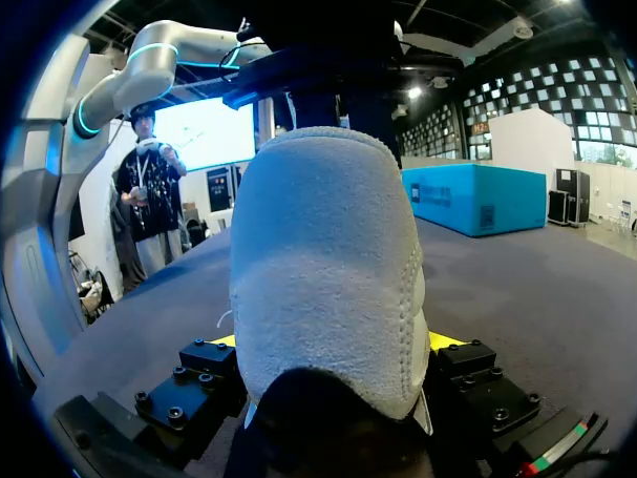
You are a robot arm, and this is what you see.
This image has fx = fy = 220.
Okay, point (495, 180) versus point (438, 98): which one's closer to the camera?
point (495, 180)
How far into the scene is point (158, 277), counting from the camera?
33.9 centimeters
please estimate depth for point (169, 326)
18.6 centimeters
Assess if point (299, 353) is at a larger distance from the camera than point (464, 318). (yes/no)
no
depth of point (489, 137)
391.4 centimeters
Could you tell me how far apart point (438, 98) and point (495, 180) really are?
684.4 centimeters
